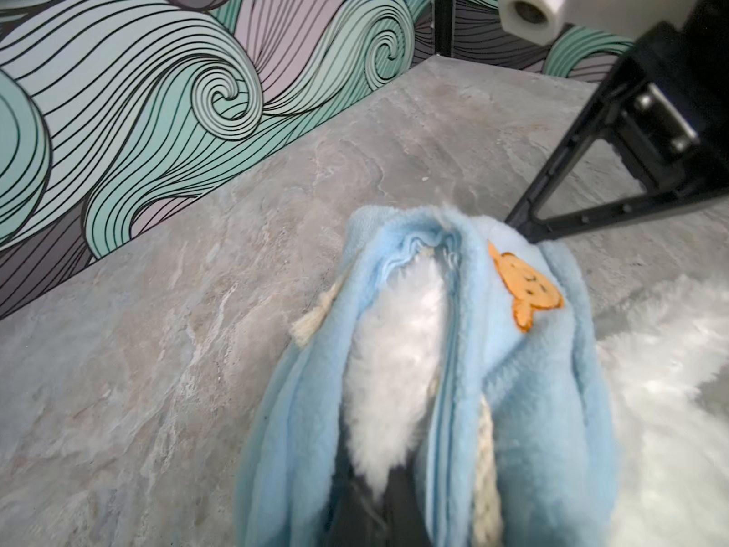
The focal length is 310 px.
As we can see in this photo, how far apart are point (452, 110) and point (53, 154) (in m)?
0.550

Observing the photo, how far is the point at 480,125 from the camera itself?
460mm

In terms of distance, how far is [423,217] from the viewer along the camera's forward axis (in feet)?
0.351

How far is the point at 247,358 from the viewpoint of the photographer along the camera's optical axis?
288 mm

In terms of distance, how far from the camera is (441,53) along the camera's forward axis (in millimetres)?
701

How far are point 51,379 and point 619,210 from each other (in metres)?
0.483

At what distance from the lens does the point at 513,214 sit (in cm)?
15.9

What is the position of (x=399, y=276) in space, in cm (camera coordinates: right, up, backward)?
(1.1, -0.1, -9.6)

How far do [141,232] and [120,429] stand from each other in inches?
12.26

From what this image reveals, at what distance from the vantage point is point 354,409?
0.078m

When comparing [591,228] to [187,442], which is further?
[187,442]

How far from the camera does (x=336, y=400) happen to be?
0.258 feet

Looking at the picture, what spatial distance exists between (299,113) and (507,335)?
1.902ft

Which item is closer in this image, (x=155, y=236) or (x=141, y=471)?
(x=141, y=471)

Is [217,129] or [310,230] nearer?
[310,230]

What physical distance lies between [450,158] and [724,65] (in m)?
0.324

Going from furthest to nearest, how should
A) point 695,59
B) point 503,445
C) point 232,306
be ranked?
point 232,306 → point 695,59 → point 503,445

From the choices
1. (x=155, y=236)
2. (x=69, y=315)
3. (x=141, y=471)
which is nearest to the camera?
(x=141, y=471)

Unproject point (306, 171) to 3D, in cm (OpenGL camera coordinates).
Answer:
(-8.7, 14.3, -46.9)

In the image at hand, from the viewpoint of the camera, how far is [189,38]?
0.430 meters

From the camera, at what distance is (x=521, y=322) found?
0.097 meters

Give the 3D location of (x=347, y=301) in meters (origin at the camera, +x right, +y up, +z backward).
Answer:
(-0.005, -0.008, -0.088)

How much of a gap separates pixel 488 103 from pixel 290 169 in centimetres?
33.3
